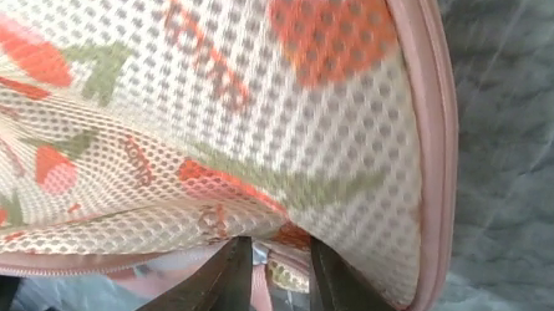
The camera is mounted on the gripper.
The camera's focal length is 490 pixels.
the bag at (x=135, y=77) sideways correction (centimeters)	3.1 to the left
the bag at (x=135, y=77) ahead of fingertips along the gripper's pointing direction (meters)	0.007
